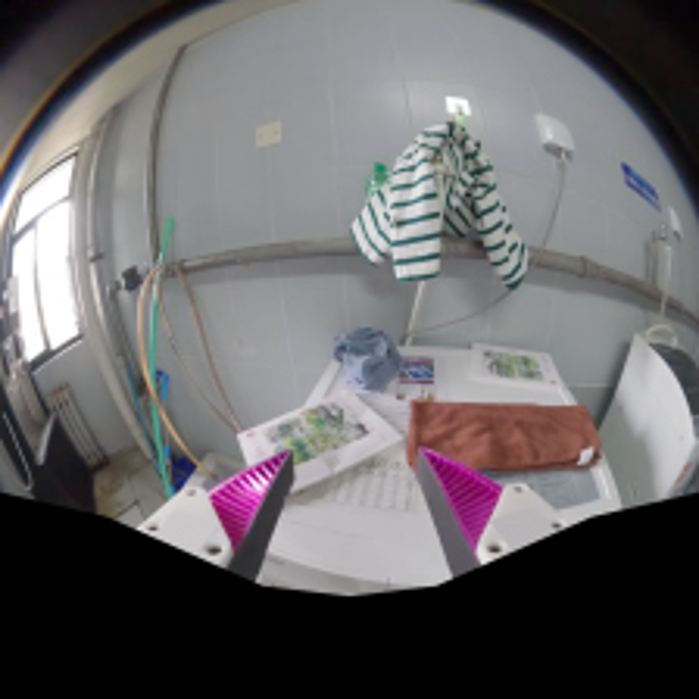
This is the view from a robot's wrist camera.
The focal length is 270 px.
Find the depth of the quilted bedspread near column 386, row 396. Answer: no quilted bedspread in view
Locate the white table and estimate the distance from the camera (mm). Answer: column 376, row 516, 302 millimeters
